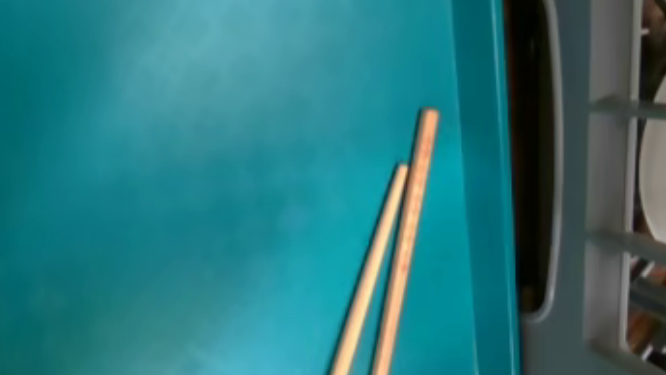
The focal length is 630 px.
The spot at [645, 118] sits 8.8 in from the camera.
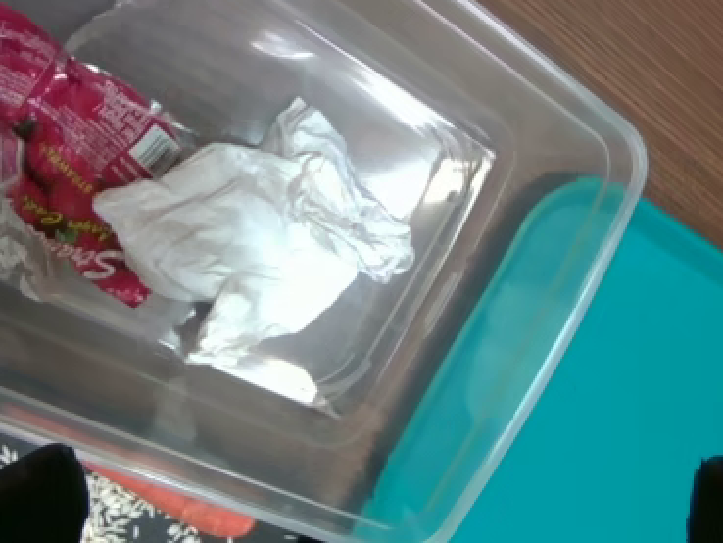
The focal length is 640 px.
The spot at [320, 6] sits 11.3 in from the camera.
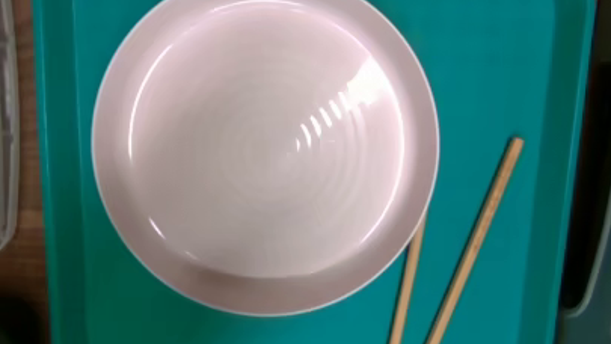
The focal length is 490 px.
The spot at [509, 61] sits 11.5 in from the camera.
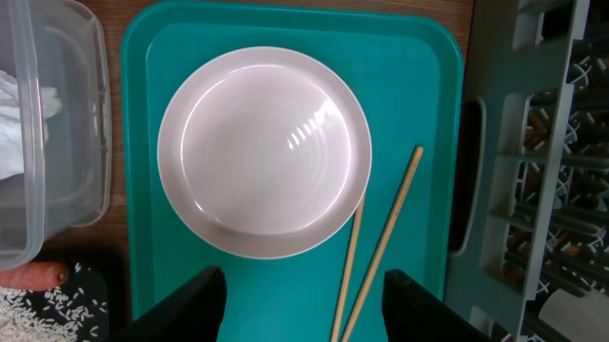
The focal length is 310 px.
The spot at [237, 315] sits 12.2 in from the camera.
